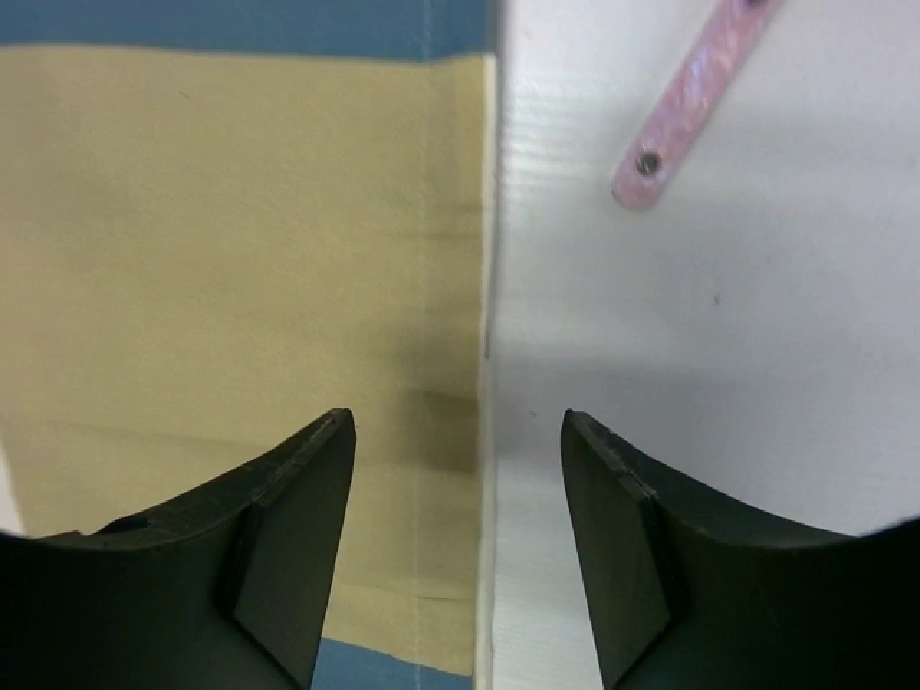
where is the pink handle relative to the camera? answer as x, y, z in centimetres, using x forward, y left, z up.
15.1, -6.6, 6.7
